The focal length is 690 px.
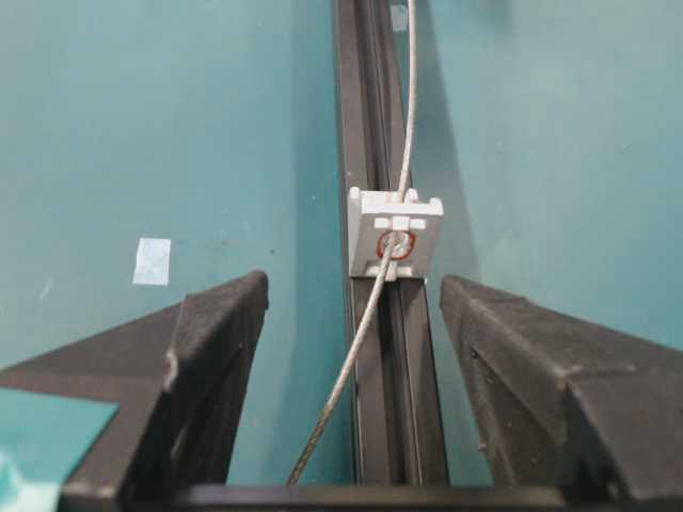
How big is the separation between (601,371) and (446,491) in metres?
0.027

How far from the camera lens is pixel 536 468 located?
10.6 centimetres

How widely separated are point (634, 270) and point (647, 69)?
112 millimetres

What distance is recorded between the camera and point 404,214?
15.9 cm

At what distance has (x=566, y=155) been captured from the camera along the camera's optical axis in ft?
0.870

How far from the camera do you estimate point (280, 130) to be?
10.18 inches

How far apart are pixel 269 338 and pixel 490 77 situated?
0.153 m

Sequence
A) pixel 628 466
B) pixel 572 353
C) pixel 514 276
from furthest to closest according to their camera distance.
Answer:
pixel 514 276, pixel 572 353, pixel 628 466

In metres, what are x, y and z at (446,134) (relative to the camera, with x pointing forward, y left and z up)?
(0.266, -0.042, 0.050)

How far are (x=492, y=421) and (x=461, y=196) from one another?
0.443ft

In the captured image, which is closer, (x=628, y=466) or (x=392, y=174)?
(x=628, y=466)

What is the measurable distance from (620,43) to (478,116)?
0.291 feet

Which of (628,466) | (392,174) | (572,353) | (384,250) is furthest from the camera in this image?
(392,174)

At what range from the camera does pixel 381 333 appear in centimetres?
17.4

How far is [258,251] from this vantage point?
0.227 metres

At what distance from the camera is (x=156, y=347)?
93mm

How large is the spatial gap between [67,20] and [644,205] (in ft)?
0.782

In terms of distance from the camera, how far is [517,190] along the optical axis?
253 mm

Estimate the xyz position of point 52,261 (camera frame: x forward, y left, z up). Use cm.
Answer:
(21.8, 8.9, 0.1)

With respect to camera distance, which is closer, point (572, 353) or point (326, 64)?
point (572, 353)

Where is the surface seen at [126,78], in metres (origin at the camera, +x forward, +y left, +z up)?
(0.268, 0.081, 0.073)

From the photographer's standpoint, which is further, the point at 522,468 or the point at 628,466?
the point at 522,468

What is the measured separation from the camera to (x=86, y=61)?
272 millimetres
